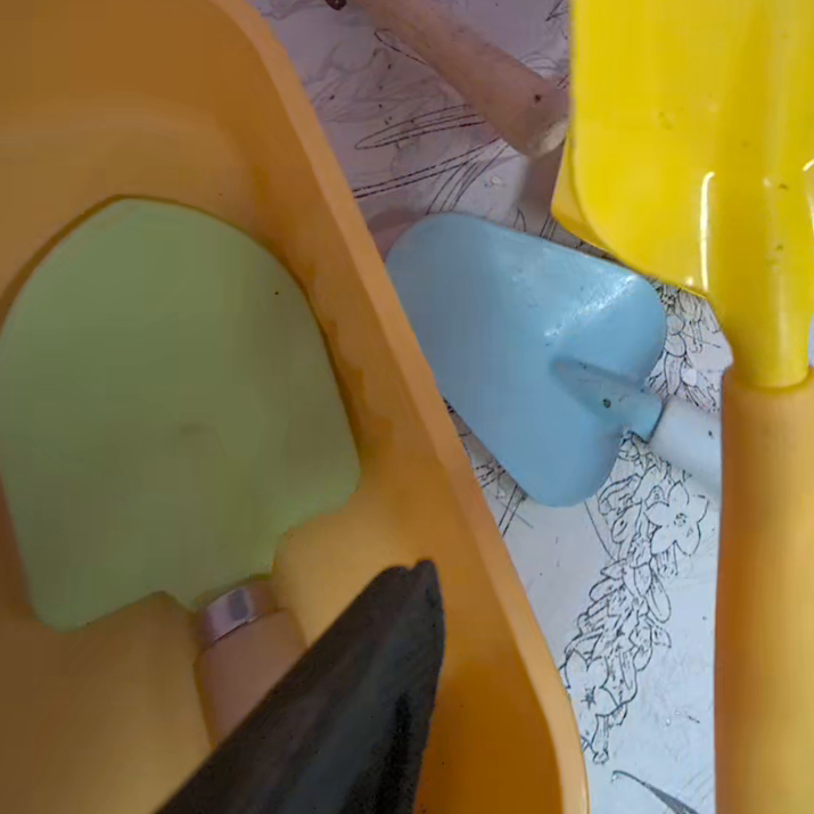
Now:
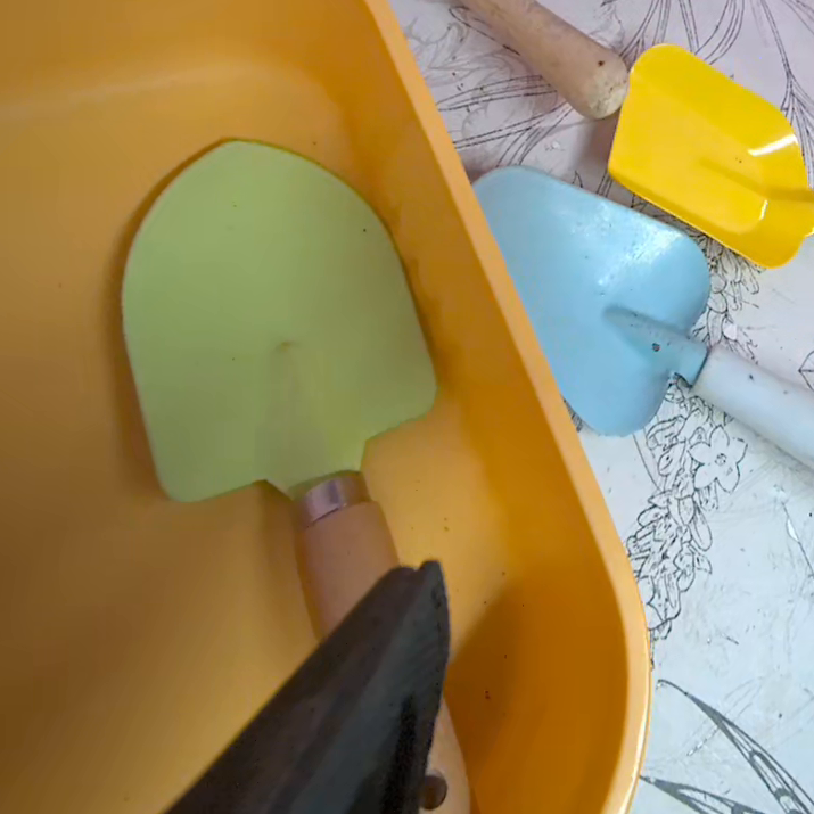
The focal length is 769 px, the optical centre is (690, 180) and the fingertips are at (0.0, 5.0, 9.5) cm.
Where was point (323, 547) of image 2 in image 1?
[226, 669]
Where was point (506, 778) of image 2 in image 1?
out of view
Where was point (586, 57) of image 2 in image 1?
[522, 90]
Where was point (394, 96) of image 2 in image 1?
[290, 147]
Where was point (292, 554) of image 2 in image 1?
[191, 679]
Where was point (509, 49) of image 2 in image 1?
[442, 76]
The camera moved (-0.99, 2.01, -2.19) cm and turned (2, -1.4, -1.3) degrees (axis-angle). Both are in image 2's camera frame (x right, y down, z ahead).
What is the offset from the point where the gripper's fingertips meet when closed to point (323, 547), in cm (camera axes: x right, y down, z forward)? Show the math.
Match in image 1: (226, 669)
Lens distortion: small
With the camera's turn undone = (226, 669) rotated by (-2, 1.4, 1.3) degrees = (230, 689)
Shift in y = 689 - 547 = 142 px
Pixels from centre = 689 - 180 = 509 px
Depth = (focal length · move down - pixels from centre · move ahead) / shift = (769 · 2.01 - 509 · (-2.19)) / 142 = (1545.69 - (-1114.71)) / 142 = 2660.4 / 142 = 18.7 cm
Right of the camera ≈ -8.9 cm
Down from the camera ≈ 8.4 cm
Offset = (right, down, depth) - fingertips = (-8.9, 8.4, 18.7) - (0.0, 5.0, 9.5) = (-8.9, 3.4, 9.2) cm
Between the fingers? no
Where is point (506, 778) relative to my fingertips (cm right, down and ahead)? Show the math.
Match in image 1: out of view, so can't triangulate
Depth ≈ 18.8 cm
Right of the camera ≈ -4.5 cm
Down from the camera ≈ 13.7 cm
Offset = (right, down, depth) - fingertips = (-4.5, 13.7, 18.8) - (0.0, 5.0, 9.5) = (-4.5, 8.7, 9.3) cm
Between the fingers? no
